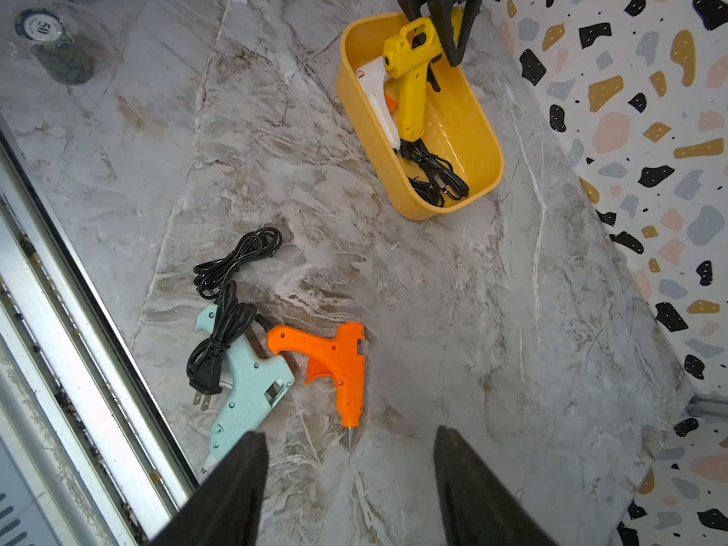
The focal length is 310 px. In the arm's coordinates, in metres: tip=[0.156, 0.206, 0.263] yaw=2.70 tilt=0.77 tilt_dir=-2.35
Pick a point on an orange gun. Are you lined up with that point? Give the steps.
Orange gun: pixel (336, 359)
Going straight down, the gripper lands at: (283, 383)
Gap right in the picture ≈ 0.054 m
Gap up in the picture ≈ 0.022 m
Picture right, in the arm's axes = (cos(yaw), sin(yaw)) = (cos(2.70), sin(2.70)) = (-0.904, 0.427)
Picture up, in the arm's axes = (-sin(yaw), cos(yaw)) = (-0.427, -0.904)
Move = gap right × picture right + gap up × picture up = 0.054 × (-0.904, 0.427) + 0.022 × (-0.427, -0.904) = (-0.058, 0.003) m
New position = tip + move = (0.156, 0.206) + (-0.058, 0.003) = (0.098, 0.209) m
Distance to move = √((-0.058)² + 0.003²) = 0.058 m
Lined up (within 0.02 m)? 0.058 ≥ 0.02, so no
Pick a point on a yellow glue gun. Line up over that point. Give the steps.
Yellow glue gun: pixel (411, 50)
Going straight down, the gripper lands at: (283, 383)
Gap right in the picture ≈ 0.109 m
Gap up in the picture ≈ 0.328 m
Picture right, in the arm's axes = (cos(yaw), sin(yaw)) = (cos(2.70), sin(2.70)) = (-0.904, 0.427)
Picture up, in the arm's axes = (-sin(yaw), cos(yaw)) = (-0.427, -0.904)
Move = gap right × picture right + gap up × picture up = 0.109 × (-0.904, 0.427) + 0.328 × (-0.427, -0.904) = (-0.239, -0.250) m
New position = tip + move = (0.156, 0.206) + (-0.239, -0.250) = (-0.083, -0.044) m
Distance to move = √((-0.239)² + (-0.250)²) = 0.346 m
Already lined up (within 0.02 m)? 0.346 ≥ 0.02, so no
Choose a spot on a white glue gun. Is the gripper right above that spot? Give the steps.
White glue gun: pixel (372, 74)
Going straight down, the gripper lands at: (283, 383)
Gap right in the picture ≈ 0.089 m
Gap up in the picture ≈ 0.354 m
Picture right, in the arm's axes = (cos(yaw), sin(yaw)) = (cos(2.70), sin(2.70)) = (-0.904, 0.427)
Picture up, in the arm's axes = (-sin(yaw), cos(yaw)) = (-0.427, -0.904)
Move = gap right × picture right + gap up × picture up = 0.089 × (-0.904, 0.427) + 0.354 × (-0.427, -0.904) = (-0.232, -0.282) m
New position = tip + move = (0.156, 0.206) + (-0.232, -0.282) = (-0.076, -0.076) m
Distance to move = √((-0.232)² + (-0.282)²) = 0.365 m
Lined up (within 0.02 m)? 0.365 ≥ 0.02, so no
